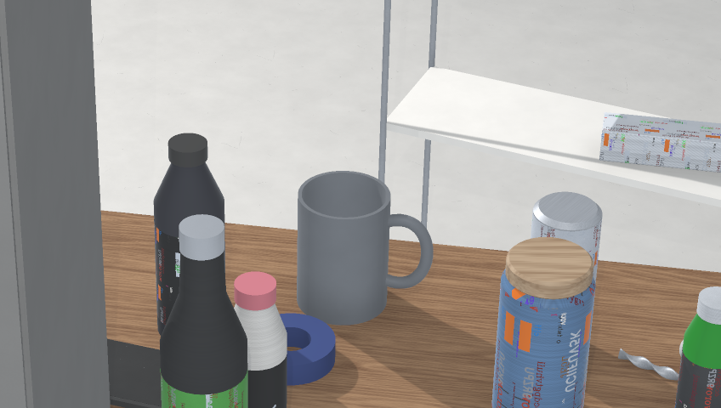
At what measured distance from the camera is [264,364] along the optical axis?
1.494 metres

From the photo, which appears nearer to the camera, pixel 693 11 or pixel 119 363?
pixel 119 363

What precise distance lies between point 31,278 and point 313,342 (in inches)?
19.49

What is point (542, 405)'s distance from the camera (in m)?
1.558

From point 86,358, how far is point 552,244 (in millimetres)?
360

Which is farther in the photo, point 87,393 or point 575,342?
point 575,342

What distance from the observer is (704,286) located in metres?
1.758

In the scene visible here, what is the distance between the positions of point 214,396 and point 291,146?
5.723 ft

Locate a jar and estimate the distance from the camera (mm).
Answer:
[543, 325], 1521 mm

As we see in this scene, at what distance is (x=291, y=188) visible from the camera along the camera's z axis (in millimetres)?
3056

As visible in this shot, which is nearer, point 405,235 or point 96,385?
point 96,385

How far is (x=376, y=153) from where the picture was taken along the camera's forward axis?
3.147m

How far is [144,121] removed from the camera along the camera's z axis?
321.2 centimetres

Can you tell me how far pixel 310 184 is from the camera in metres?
1.694

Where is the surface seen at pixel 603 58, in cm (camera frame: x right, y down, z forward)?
(39.5, -23.7, 342.4)

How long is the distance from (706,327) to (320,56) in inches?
75.88

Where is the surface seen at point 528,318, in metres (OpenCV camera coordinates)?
(0.121, 0.083, 1.521)

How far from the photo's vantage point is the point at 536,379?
1.547 metres
